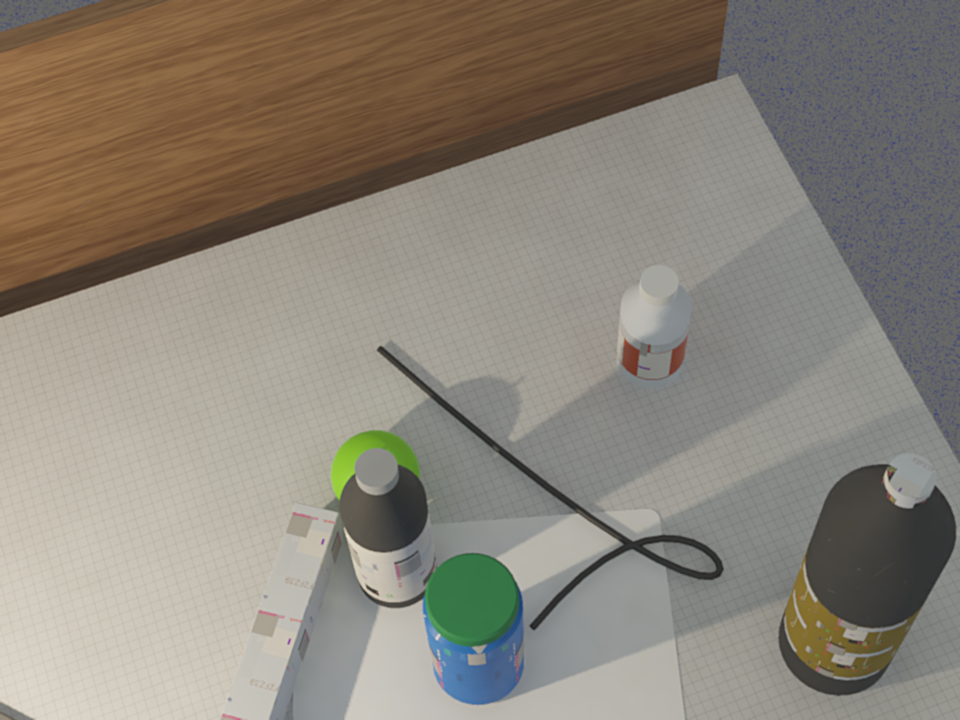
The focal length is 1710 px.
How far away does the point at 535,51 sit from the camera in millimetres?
1536

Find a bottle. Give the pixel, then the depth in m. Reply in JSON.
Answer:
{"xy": [653, 328], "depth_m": 1.354}

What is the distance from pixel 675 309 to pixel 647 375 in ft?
0.281

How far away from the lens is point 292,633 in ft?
4.244

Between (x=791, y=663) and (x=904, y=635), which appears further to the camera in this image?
(x=791, y=663)

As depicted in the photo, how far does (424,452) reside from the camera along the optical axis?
1414 mm

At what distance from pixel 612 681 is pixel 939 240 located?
1427 millimetres

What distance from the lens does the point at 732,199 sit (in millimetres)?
1523

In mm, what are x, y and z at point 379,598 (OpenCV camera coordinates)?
(-79, 187, 1335)

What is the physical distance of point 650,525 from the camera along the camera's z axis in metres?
1.376

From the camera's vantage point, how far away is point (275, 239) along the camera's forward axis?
151.8cm

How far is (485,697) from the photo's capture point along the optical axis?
1288 millimetres

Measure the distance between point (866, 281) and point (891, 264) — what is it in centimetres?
4.9

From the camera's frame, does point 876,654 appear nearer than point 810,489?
Yes

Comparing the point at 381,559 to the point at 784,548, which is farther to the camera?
the point at 784,548

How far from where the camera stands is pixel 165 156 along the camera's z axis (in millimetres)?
1470

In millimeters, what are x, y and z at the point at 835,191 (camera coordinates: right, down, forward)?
(540, -256, 2593)

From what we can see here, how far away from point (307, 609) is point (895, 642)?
1.436 feet
